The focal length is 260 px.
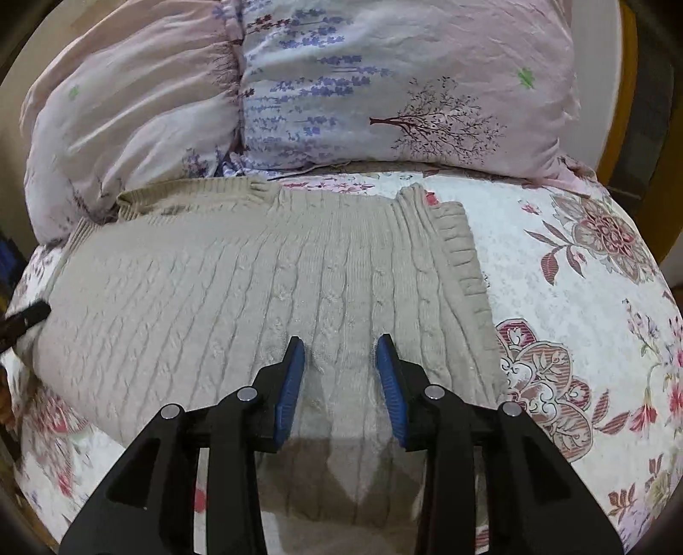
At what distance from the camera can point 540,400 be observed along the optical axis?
10.9 centimetres

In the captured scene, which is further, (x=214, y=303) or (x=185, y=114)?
(x=185, y=114)

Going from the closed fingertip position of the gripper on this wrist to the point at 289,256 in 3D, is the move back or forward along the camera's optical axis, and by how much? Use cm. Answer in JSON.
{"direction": "forward", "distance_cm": 3.8}

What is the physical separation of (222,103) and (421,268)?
0.27 metres

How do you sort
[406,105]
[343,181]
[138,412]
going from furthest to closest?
[343,181] → [406,105] → [138,412]

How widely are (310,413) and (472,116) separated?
28.0 cm

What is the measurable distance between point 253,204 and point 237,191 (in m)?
0.04

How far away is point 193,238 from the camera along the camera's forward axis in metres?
0.19

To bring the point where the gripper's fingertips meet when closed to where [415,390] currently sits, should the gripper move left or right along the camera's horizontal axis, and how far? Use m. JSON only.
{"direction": "right", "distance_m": 0.024}

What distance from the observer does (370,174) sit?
0.881ft

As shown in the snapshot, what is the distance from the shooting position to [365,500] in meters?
0.08

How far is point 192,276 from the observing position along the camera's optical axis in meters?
0.16

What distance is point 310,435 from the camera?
9.7cm

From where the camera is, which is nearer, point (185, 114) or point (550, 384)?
point (550, 384)

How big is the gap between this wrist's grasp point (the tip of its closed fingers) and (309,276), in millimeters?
50

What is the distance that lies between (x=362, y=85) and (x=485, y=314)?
8.68 inches

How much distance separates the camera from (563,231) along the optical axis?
201 millimetres

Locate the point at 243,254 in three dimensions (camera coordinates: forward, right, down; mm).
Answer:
(171, -66, -16)

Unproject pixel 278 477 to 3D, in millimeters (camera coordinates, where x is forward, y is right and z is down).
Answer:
(84, -26, 82)

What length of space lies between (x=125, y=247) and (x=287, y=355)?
214 millimetres

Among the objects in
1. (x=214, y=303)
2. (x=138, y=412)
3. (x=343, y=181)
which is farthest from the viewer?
(x=343, y=181)

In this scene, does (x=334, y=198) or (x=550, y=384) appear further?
(x=334, y=198)

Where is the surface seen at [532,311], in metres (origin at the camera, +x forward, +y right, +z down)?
(0.149, 0.135, 0.024)

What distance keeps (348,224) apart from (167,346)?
0.476 feet

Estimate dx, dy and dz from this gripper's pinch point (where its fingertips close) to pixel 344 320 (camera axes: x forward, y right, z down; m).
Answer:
(0.005, 0.001, -0.015)

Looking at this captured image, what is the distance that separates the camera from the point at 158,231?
20.8 centimetres

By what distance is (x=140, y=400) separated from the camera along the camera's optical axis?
0.10 meters
